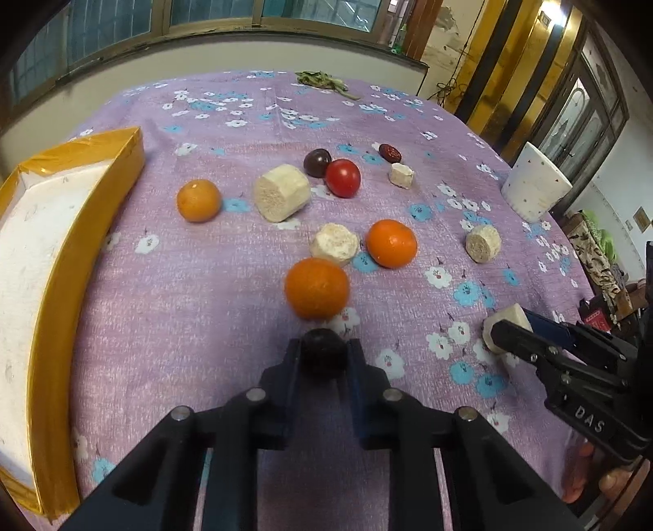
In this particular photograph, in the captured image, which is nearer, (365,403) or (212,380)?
(365,403)

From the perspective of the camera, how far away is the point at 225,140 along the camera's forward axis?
0.737ft

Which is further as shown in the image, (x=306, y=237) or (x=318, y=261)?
(x=306, y=237)

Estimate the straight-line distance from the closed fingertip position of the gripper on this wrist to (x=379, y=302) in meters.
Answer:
0.048

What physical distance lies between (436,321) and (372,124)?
310 millimetres

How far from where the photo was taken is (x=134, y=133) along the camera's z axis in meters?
0.151

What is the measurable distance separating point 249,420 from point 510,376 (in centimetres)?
18.6

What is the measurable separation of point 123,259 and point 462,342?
0.796 ft

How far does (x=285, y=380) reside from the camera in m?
0.088

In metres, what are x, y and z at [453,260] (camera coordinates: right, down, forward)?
(0.111, -0.017, 0.191)

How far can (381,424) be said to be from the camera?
70 mm

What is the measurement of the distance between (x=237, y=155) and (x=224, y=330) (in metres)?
0.170

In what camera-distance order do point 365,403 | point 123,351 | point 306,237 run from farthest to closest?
point 306,237, point 123,351, point 365,403

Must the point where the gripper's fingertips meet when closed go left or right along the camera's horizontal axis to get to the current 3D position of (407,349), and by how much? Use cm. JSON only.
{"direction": "right", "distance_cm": 5.1}

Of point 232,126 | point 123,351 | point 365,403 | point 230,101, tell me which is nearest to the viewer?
point 365,403

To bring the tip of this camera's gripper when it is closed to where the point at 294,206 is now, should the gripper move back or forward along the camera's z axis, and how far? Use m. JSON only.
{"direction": "forward", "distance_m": 0.033}

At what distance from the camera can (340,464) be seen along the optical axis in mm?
100

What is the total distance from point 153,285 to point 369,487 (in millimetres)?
168

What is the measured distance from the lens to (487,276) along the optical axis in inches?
7.63

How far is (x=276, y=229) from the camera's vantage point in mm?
169

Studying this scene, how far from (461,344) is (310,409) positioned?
0.110m

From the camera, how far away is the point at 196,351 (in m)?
0.117

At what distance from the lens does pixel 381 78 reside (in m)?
0.972

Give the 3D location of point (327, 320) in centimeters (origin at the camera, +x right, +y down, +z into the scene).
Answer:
(0.3, 2.2, 14.1)

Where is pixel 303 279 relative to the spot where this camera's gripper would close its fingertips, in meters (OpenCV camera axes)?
(-0.009, -0.036, -0.007)

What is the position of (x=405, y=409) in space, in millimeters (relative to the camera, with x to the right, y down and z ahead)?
(27, 42, 71)
